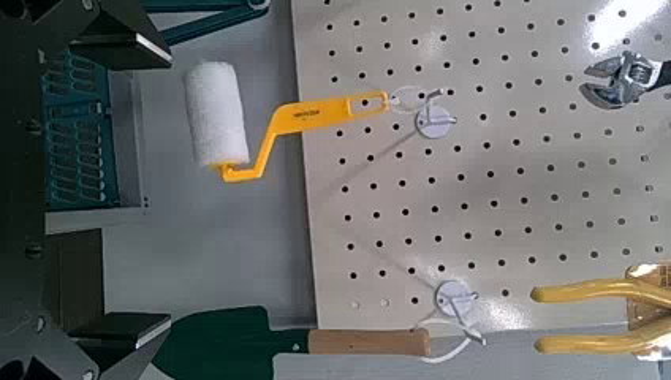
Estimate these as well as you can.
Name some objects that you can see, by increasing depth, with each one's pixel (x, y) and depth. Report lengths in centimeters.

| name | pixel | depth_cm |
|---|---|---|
| yellow handled pliers | [651, 334] | 24.1 |
| metal adjustable wrench | [630, 75] | 25.0 |
| yellow paint roller | [214, 103] | 25.7 |
| white round hook | [453, 298] | 33.1 |
| white pegboard | [534, 184] | 33.4 |
| white round hook | [434, 121] | 34.4 |

